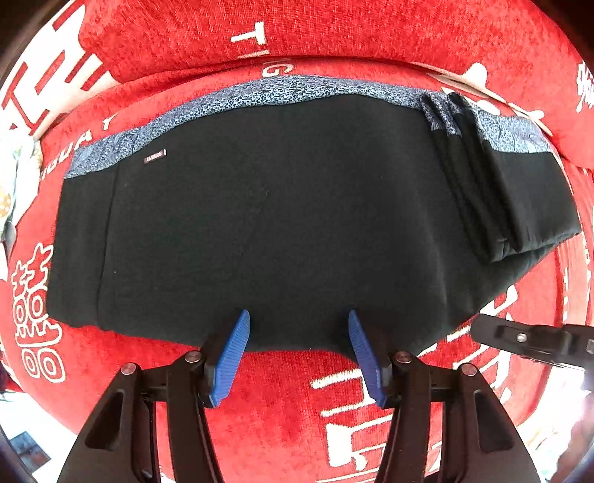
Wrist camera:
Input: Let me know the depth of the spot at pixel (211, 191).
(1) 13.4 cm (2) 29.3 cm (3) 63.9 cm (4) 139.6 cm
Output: 1
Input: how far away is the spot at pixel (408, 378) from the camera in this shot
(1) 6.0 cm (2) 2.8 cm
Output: 1
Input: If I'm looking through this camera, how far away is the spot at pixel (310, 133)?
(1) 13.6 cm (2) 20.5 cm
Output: 1
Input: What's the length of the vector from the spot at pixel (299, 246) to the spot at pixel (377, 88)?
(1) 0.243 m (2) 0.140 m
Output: 2
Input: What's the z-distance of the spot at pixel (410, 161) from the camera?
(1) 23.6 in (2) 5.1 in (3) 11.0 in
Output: 2
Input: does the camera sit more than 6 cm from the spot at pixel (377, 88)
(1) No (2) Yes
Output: 2
